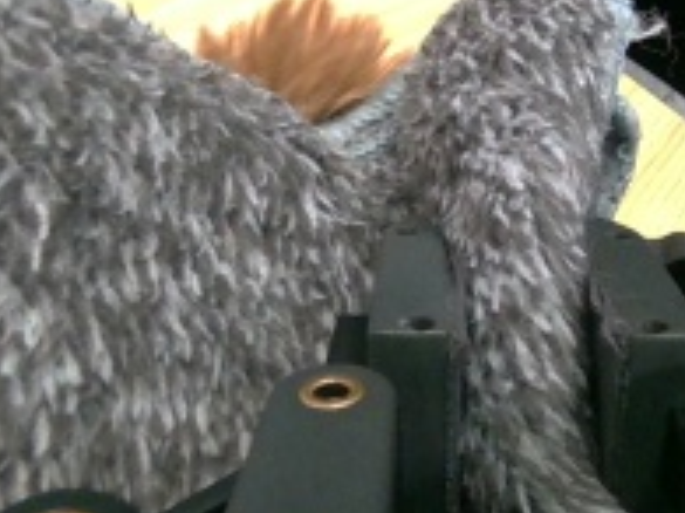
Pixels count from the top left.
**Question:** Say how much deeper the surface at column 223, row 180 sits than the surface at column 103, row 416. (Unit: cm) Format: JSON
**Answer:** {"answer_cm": 3}

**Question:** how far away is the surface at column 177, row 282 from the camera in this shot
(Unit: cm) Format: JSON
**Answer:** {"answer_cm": 13}

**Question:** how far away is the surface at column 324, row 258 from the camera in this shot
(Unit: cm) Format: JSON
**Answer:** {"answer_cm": 13}

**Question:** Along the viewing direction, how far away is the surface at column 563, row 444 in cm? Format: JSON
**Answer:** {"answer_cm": 8}

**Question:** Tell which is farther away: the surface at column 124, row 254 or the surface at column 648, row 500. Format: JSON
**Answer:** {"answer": "surface at column 124, row 254"}

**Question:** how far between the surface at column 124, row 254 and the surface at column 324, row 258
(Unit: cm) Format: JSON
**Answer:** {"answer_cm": 3}

